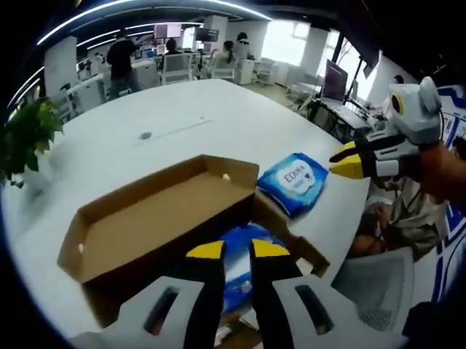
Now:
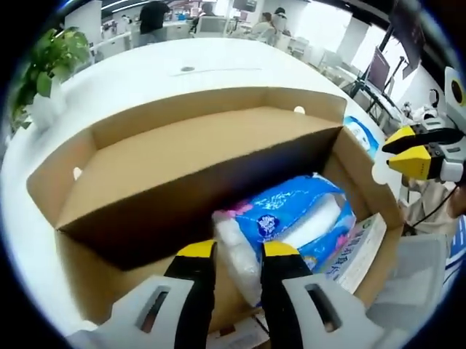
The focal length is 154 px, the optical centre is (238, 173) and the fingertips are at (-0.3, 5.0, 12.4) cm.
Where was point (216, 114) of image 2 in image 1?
[168, 188]
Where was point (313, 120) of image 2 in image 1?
[235, 188]
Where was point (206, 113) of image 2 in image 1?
[159, 189]
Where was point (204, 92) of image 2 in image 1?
[156, 173]
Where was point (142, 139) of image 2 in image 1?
[119, 217]
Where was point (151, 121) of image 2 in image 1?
[122, 201]
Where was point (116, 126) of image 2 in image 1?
[99, 208]
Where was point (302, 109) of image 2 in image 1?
[228, 176]
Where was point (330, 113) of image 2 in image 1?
[246, 179]
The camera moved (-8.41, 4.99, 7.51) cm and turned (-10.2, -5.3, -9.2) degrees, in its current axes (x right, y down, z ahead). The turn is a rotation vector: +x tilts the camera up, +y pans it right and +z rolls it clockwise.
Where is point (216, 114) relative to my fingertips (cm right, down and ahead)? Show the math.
Same point in image 1: (168, 188)
Lens distortion: too large to triangulate
Depth by eye ≈ 21.8 cm
Right of the camera ≈ -3.3 cm
Down from the camera ≈ -8.8 cm
From the fingertips = (right, down, depth) − fingertips = (-3.3, -8.8, 21.8) − (-0.3, 5.0, 12.4) = (-3.0, -13.8, 9.4) cm
If I closed now, would that point be between the fingertips? no
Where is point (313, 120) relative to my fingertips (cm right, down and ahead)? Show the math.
Same point in image 1: (235, 188)
Lens distortion: too large to triangulate
Depth by eye ≈ 16.6 cm
Right of the camera ≈ 9.2 cm
Down from the camera ≈ -6.5 cm
From the fingertips = (right, down, depth) − fingertips = (9.2, -6.5, 16.6) − (-0.3, 5.0, 12.4) = (9.5, -11.5, 4.2) cm
If I closed now, would that point be between the fingertips? no
